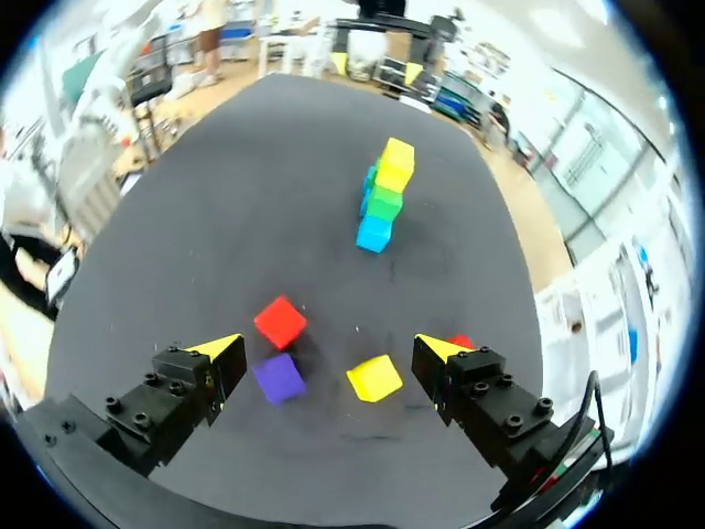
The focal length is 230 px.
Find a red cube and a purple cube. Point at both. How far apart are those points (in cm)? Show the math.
Red cube: pixel (280, 323), depth: about 17.1 cm
Purple cube: pixel (278, 377), depth: about 14.8 cm
Offset across the image: about 3.6 cm
Depth offset = 17.1 - 14.8 = 2.3 cm
Straight-line distance = sqrt(offset across the image^2 + depth offset^2) = sqrt(3.6^2 + 2.3^2) = 4.3 cm
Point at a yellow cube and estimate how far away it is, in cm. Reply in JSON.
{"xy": [375, 377], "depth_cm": 16.3}
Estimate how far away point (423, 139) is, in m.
0.47
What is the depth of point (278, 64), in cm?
274.2
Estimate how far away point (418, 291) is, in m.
0.25
